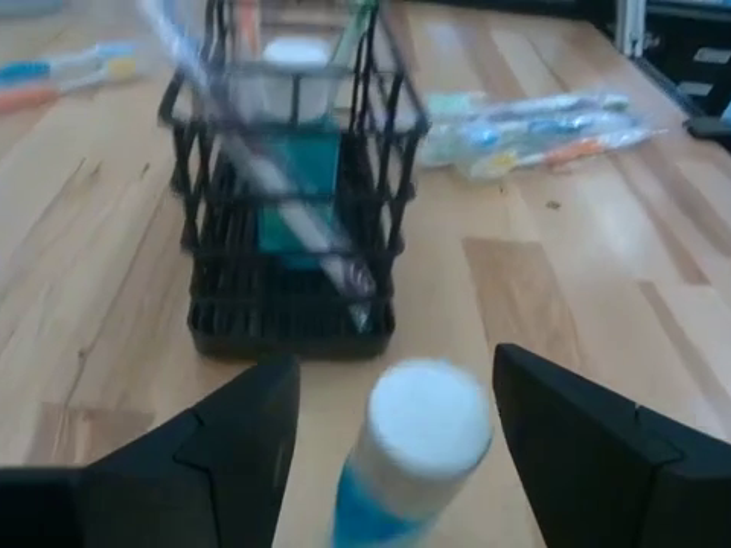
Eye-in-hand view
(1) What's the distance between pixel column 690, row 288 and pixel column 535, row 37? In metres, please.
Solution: 0.393
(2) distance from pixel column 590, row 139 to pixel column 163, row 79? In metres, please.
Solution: 0.318
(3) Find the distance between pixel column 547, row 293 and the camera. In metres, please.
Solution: 0.246
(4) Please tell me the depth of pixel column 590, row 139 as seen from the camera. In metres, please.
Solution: 0.353
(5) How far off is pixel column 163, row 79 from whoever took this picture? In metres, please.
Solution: 0.371
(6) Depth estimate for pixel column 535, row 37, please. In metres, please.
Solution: 0.548
